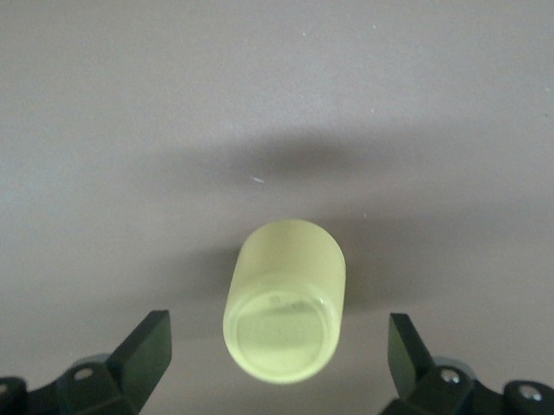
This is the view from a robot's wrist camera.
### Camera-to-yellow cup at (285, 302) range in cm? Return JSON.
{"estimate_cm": 17.0}

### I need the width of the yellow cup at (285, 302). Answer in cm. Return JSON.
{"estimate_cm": 5.6}

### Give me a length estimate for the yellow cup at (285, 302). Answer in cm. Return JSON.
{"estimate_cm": 9.8}

